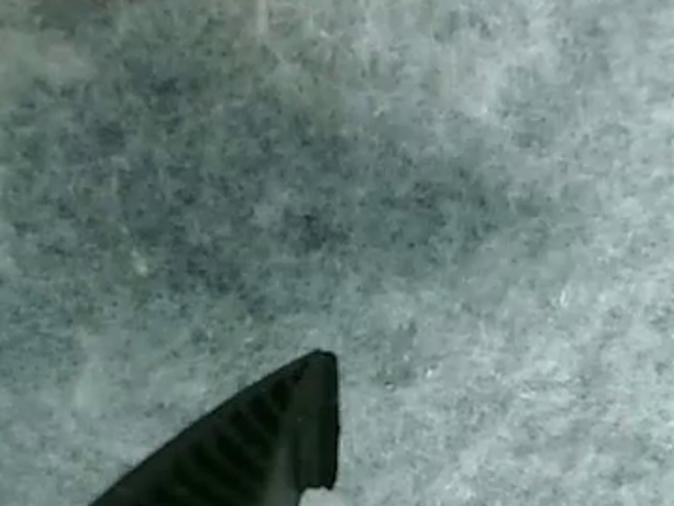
At what distance from the camera does point (x=36, y=238) appear? Answer in centimeters. Leave out the unit.
=> 15.9
Please tell me the depth of point (x=351, y=298) as seen from the camera. Answer in centimeters. Leave out the unit.
=> 15.9
Based on this photo, what's the distance between point (x=392, y=386) and point (x=36, y=238)? Answer in centimeters. Leave out the unit.
=> 7.1
Between point (x=347, y=120) and point (x=8, y=283), how far is it? Answer in centimeters. Leave out the unit.
=> 6.9
Distance from camera to point (x=405, y=25): does it exceed 10 centimetres? Yes or no?
=> yes
What's the depth to point (x=470, y=87)? Answer in centimeters. Leave out the unit.
=> 16.0
Between point (x=351, y=298) and point (x=405, y=25), how far is it? Answer in centimeters. Leave out the unit.
=> 5.4
